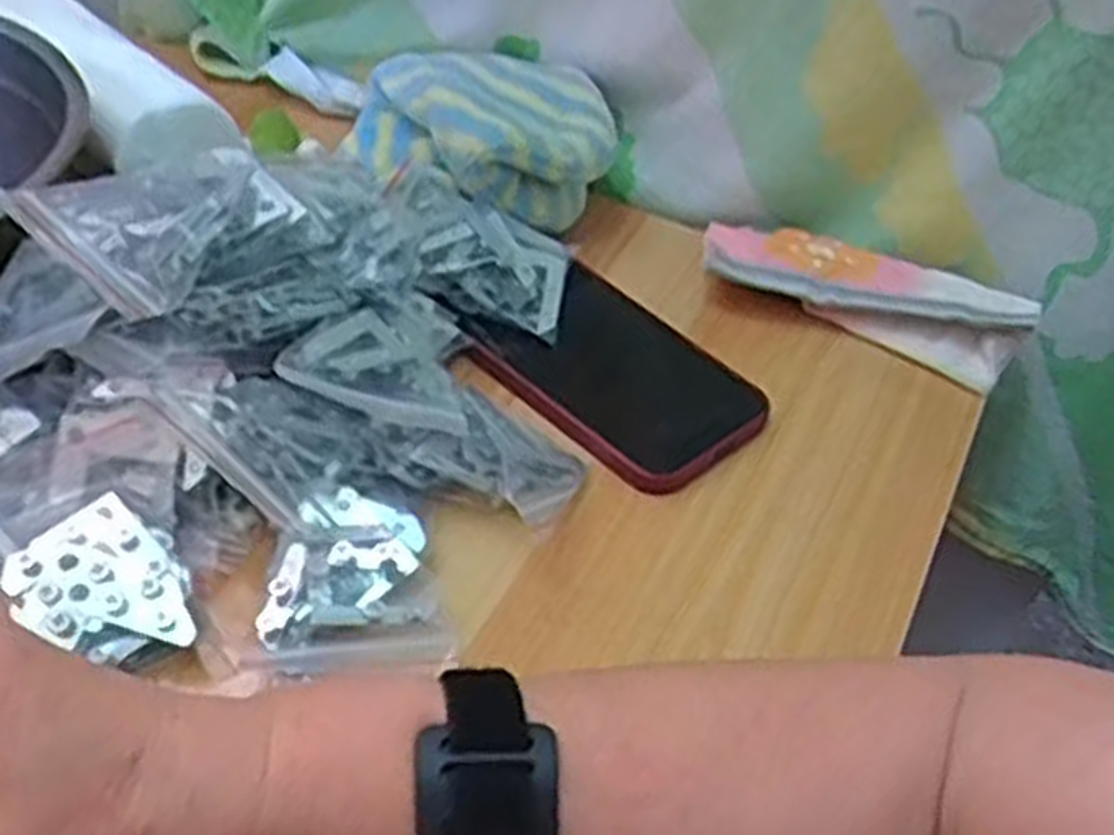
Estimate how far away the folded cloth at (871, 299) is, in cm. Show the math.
Endpoints: (702, 240), (1017, 349)
True size ≈ 15.1 cm
Size in the image = √((1017 − 702)² + (349 − 240)²) = 333 px
Focal length ≈ 1170 px
Depth = focal length × true size ÷ size in the image = 1170 × 15.1 ÷ 333 = 53.1 cm
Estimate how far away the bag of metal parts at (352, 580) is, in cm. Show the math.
Endpoints: (253, 627), (449, 629)
True size ≈ 6.7 cm
Size in the image = √((449 − 253)² + (629 − 627)²) = 196 px
Depth = focal length × true size ÷ size in the image = 1170 × 6.7 ÷ 196 = 40.0 cm
